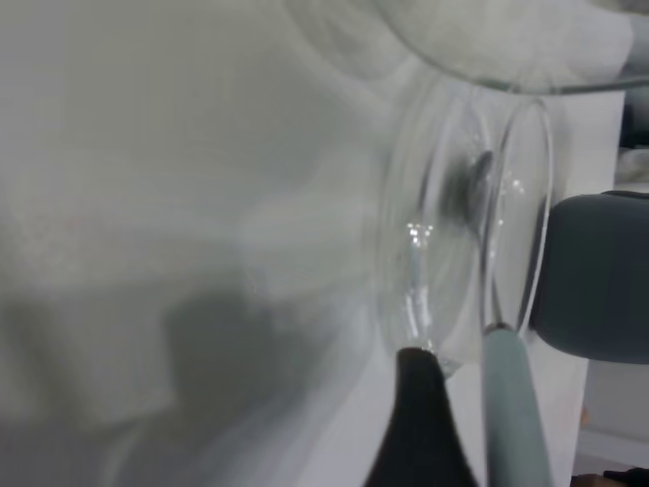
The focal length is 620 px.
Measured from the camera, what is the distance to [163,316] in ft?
0.308

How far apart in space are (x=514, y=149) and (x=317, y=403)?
17.8 cm

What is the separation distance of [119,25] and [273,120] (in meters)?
0.036

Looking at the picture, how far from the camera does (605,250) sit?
0.327 m

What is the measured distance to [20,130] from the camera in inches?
2.76

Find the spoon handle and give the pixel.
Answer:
[512, 406]

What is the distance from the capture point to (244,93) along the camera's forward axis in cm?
10.3

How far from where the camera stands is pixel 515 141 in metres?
0.276

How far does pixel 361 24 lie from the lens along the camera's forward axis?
5.35 inches

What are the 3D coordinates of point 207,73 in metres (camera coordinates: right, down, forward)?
(-0.019, -0.027, 0.095)

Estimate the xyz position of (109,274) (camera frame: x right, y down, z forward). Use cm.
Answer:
(-3.0, 0.3, 8.3)

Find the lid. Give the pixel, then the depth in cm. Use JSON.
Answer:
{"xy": [456, 244], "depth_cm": 21.6}

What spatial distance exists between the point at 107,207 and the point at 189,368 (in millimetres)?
32

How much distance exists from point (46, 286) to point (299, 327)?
0.201 feet

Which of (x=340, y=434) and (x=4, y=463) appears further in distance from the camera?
(x=340, y=434)

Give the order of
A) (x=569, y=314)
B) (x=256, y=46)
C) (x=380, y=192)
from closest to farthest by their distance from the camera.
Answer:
(x=256, y=46), (x=380, y=192), (x=569, y=314)

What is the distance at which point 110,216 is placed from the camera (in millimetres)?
82

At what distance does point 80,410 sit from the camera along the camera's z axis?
83mm

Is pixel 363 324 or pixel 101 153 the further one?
pixel 363 324
